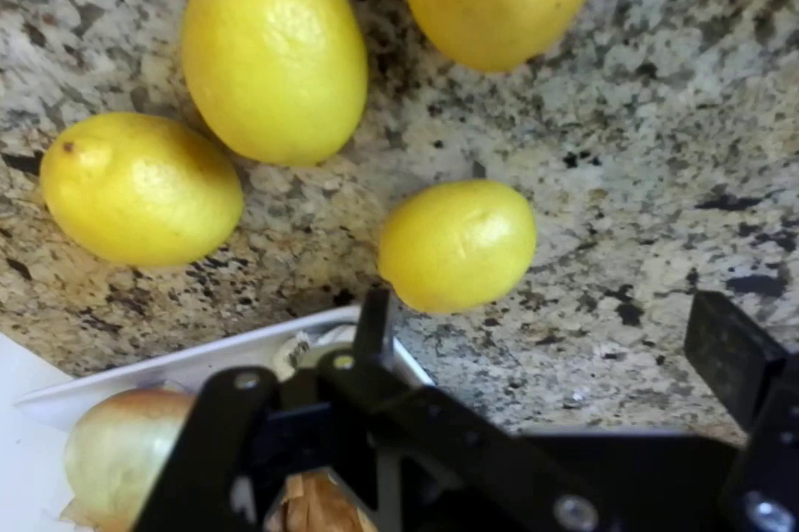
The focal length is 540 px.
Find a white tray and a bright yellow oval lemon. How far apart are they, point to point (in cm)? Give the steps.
White tray: pixel (56, 404), depth ≈ 35.9 cm
Bright yellow oval lemon: pixel (274, 59), depth ≈ 15.5 cm
Offset across the image ≈ 25.5 cm
Depth offset = 35.9 - 15.5 = 20.4 cm
Straight-line distance = √(offset across the image² + depth offset²) = √(25.5² + 20.4²) = 32.7 cm
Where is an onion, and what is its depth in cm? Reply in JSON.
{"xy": [122, 438], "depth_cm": 31.6}
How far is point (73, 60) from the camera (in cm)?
21.3
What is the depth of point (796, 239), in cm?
26.3
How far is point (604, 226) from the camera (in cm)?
26.3
